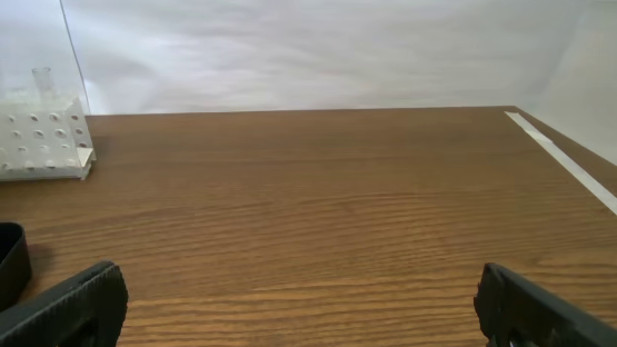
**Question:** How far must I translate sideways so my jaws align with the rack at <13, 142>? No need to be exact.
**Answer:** left: 0.33 m

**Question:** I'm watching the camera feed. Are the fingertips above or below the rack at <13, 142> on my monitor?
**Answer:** below

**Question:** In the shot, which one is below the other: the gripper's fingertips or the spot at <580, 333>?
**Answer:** the spot at <580, 333>

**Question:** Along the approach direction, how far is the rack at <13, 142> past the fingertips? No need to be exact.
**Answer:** 0.26 m

